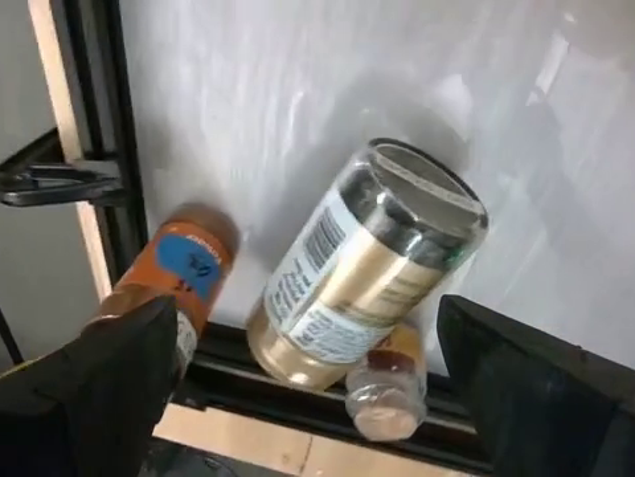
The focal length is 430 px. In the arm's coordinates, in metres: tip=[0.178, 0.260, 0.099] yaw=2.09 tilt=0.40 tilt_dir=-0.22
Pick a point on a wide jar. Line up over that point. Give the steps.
Wide jar: pixel (369, 286)
Where the gripper would land: (346, 205)
Offset right in the image ≈ 0.013 m
Offset up in the image ≈ -0.027 m
Image right, in the arm's axes = (cos(yaw), sin(yaw)) = (cos(2.09), sin(2.09)) = (-0.496, 0.868)
Image up, in the arm's axes = (-sin(yaw), cos(yaw)) = (-0.868, -0.496)
Move = offset right · image right + offset up · image up = 0.013 · (-0.496, 0.868) + (-0.027) · (-0.868, -0.496) = (0.017, 0.025) m
Goal = tip + move = (0.178, 0.260) + (0.017, 0.025) = (0.195, 0.285) m
Distance to move = √(0.017² + 0.025²) = 0.030 m
Lined up already (within 0.02 m)? 0.030 ≥ 0.02, so no
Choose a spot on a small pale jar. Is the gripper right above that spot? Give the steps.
Small pale jar: pixel (385, 396)
Where the gripper would land: (346, 205)
Offset right in the image ≈ 0.029 m
Offset up in the image ≈ -0.104 m
Image right, in the arm's axes = (cos(yaw), sin(yaw)) = (cos(2.09), sin(2.09)) = (-0.496, 0.868)
Image up, in the arm's axes = (-sin(yaw), cos(yaw)) = (-0.868, -0.496)
Move = offset right · image right + offset up · image up = 0.029 · (-0.496, 0.868) + (-0.104) · (-0.868, -0.496) = (0.076, 0.077) m
Goal = tip + move = (0.178, 0.260) + (0.076, 0.077) = (0.254, 0.337) m
Distance to move = √(0.076² + 0.077²) = 0.108 m
Lined up (within 0.02 m)? 0.108 ≥ 0.02, so no
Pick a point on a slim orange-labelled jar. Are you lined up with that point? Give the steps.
Slim orange-labelled jar: pixel (184, 263)
Where the gripper would land: (346, 205)
Offset right in the image ≈ -0.071 m
Offset up in the image ≈ -0.045 m
Image right, in the arm's axes = (cos(yaw), sin(yaw)) = (cos(2.09), sin(2.09)) = (-0.496, 0.868)
Image up, in the arm's axes = (-sin(yaw), cos(yaw)) = (-0.868, -0.496)
Move = offset right · image right + offset up · image up = -0.071 · (-0.496, 0.868) + (-0.045) · (-0.868, -0.496) = (0.074, -0.039) m
Goal = tip + move = (0.178, 0.260) + (0.074, -0.039) = (0.252, 0.221) m
Distance to move = √(0.074² + (-0.039)²) = 0.084 m
Lined up (within 0.02 m)? 0.084 ≥ 0.02, so no
